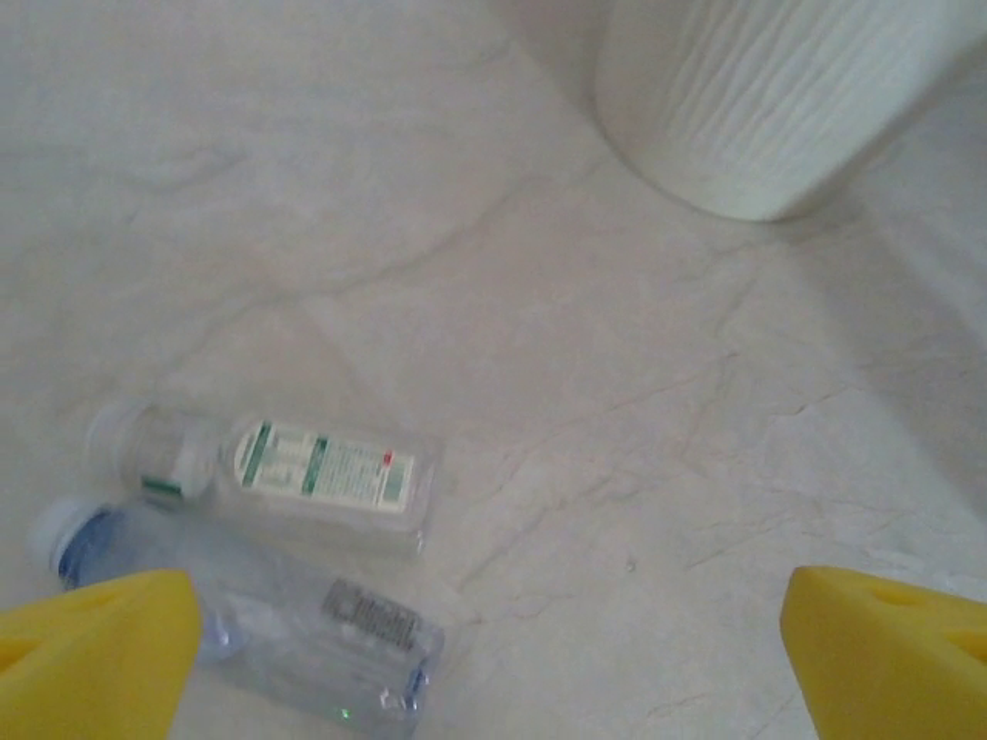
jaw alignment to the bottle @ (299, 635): 8 centimeters to the left; 13 centimeters down.
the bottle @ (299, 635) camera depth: 24 centimeters.
